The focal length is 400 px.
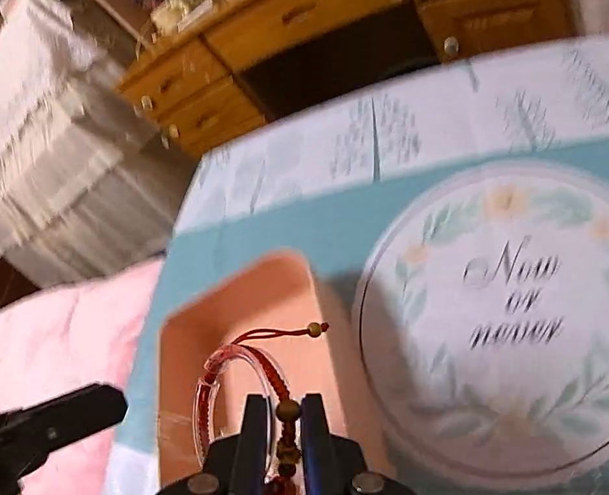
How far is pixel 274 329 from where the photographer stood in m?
0.273

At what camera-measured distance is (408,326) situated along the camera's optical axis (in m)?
0.227

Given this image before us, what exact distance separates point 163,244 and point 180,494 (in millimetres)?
1535

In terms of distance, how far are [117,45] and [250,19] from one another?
593 mm

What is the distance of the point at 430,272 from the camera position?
24.0 cm

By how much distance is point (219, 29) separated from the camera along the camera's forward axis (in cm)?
86.8

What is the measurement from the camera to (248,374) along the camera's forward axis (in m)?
0.268

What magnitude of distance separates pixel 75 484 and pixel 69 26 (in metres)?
1.276

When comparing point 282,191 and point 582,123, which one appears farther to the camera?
point 282,191

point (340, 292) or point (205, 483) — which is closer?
point (205, 483)

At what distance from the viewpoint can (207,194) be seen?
444 mm

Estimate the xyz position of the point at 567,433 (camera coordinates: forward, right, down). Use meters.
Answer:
(0.145, 0.129, 0.083)

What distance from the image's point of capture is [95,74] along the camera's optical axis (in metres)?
1.110

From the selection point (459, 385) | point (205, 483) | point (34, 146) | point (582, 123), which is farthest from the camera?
point (34, 146)

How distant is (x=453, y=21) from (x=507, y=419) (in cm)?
86.2

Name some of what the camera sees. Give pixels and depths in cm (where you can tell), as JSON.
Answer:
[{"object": "tray", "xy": [183, 334], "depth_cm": 28.5}, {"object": "round printed motif", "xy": [515, 309], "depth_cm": 19.7}, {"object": "red cord bracelet", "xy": [280, 384]}]

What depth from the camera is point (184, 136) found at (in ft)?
3.860

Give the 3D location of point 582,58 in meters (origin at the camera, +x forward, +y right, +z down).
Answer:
(0.266, 0.251, -0.181)
